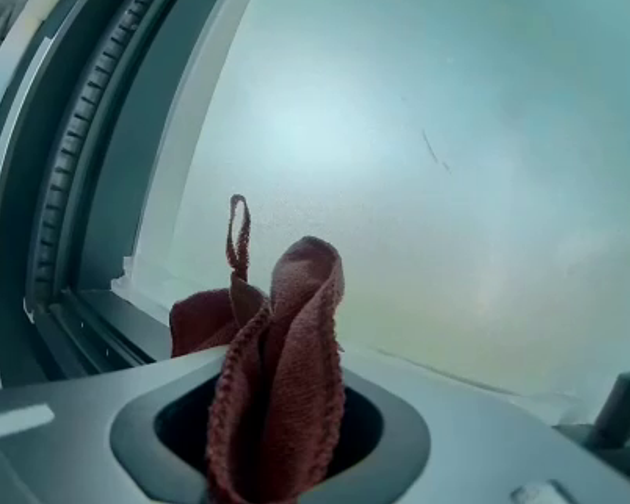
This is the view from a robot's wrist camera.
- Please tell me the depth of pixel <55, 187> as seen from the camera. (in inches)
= 4.3
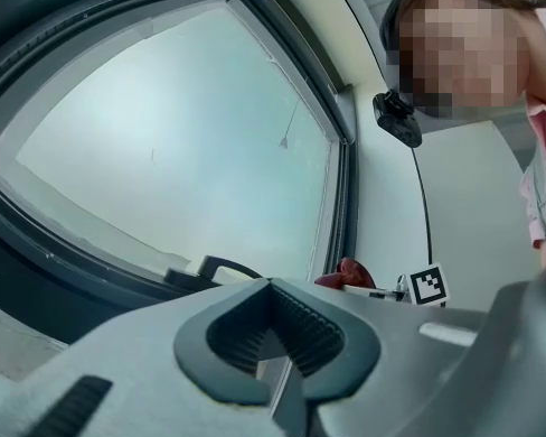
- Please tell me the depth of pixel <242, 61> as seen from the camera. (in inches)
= 14.1
